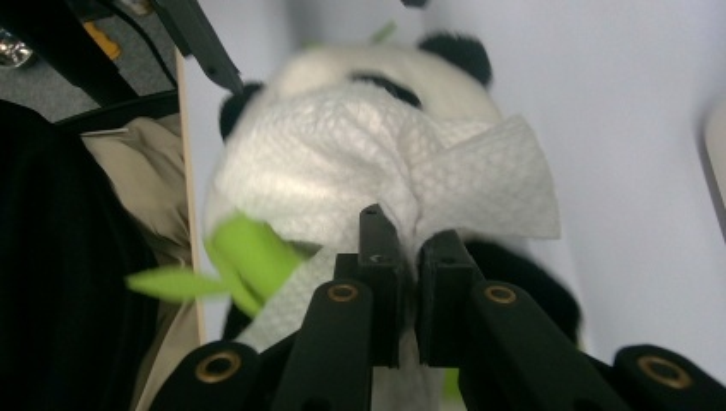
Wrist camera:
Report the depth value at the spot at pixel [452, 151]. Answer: 10.0 centimeters
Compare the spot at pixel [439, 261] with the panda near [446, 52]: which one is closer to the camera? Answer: the spot at pixel [439, 261]
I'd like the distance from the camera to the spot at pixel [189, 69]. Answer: 26.4 centimeters
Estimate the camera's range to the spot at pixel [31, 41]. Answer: 40.4 centimeters
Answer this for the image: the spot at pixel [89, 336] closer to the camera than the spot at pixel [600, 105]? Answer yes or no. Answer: no
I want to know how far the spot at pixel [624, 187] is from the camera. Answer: 22.1 centimeters
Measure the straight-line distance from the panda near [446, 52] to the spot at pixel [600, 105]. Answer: 12.5 centimeters
